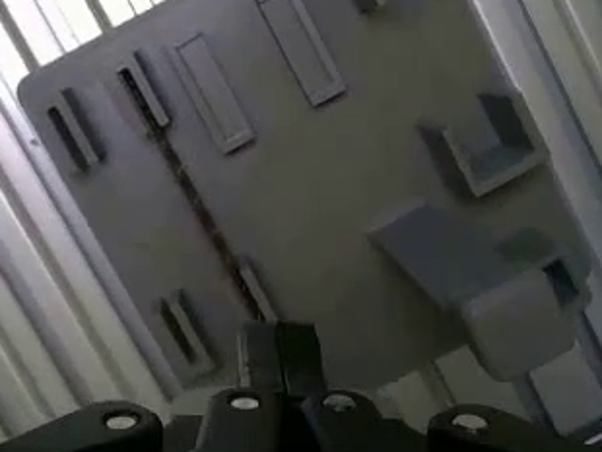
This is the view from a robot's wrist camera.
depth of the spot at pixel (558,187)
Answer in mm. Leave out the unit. 390
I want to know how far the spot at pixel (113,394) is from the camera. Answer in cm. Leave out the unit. 38.3
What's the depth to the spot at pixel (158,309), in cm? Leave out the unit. 36.3
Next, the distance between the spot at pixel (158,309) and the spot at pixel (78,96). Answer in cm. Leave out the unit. 10.7
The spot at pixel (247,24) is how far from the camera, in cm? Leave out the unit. 34.6
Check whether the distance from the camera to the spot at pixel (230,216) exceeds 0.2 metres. Yes.
